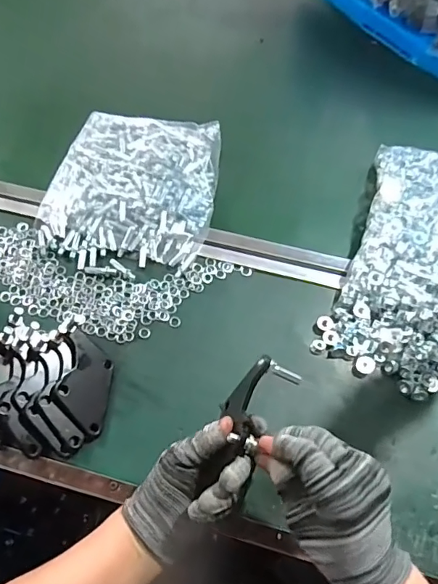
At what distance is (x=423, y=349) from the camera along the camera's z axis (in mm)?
504

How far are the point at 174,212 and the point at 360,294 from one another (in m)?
0.23

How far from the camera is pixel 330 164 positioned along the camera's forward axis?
0.67 metres

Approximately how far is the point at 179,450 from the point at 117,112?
490mm

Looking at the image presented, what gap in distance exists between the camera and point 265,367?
383mm

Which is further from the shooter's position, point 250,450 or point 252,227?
point 252,227

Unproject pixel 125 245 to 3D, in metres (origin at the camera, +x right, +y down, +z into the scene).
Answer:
(-0.111, -0.054, 0.561)

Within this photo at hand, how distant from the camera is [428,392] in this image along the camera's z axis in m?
0.49

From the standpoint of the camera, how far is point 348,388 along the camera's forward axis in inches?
19.51

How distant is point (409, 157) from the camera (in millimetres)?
620

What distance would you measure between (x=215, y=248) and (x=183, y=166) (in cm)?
12.5

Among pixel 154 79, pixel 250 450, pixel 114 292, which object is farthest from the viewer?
pixel 154 79

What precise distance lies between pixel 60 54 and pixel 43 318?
0.42 metres

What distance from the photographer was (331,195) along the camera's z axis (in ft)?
2.09

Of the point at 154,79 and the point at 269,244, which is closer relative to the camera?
the point at 269,244

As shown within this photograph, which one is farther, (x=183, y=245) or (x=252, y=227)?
(x=252, y=227)

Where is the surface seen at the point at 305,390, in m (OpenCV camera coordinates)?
(0.090, 0.104, 0.492)

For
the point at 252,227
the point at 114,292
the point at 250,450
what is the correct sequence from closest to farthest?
the point at 250,450 → the point at 114,292 → the point at 252,227

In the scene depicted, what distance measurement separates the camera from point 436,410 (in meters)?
0.49

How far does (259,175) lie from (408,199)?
0.19 m

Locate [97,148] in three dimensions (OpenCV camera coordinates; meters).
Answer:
(-0.153, -0.179, 0.609)

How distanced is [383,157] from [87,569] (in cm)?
56.8

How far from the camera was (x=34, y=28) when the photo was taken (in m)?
0.74
